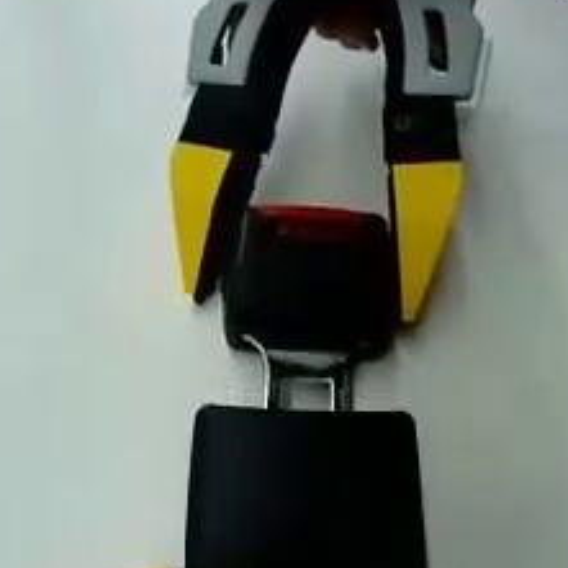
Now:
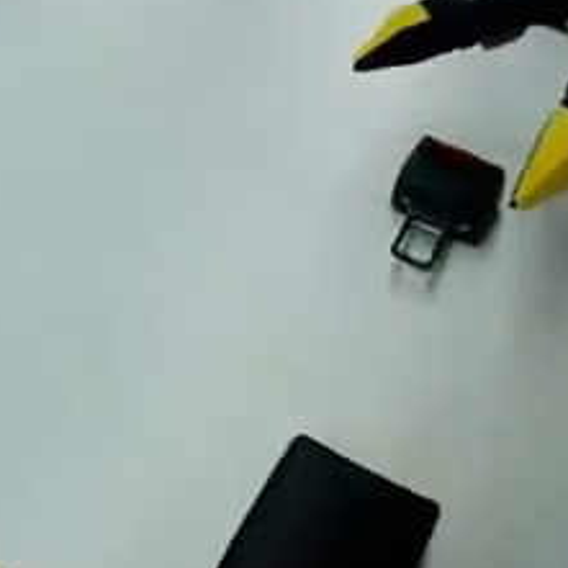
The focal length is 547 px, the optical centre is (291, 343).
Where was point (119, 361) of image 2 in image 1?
[7, 394]
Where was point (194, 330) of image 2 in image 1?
[79, 332]
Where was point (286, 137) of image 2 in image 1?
[125, 110]
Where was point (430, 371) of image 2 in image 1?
hidden
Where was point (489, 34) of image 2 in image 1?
moved
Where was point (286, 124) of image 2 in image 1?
[122, 98]
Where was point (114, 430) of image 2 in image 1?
[23, 475]
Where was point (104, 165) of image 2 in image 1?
out of view
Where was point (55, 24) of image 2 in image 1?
out of view
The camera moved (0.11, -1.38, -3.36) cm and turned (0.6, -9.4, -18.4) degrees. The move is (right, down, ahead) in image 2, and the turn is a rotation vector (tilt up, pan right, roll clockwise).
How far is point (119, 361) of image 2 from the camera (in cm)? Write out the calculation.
Same point in image 1: (7, 394)
Lens distortion: too large to triangulate
Estimated depth: about 20.3 cm
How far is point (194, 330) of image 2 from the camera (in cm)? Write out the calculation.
Same point in image 1: (79, 332)
Lens distortion: too large to triangulate
Estimated depth: about 21.4 cm
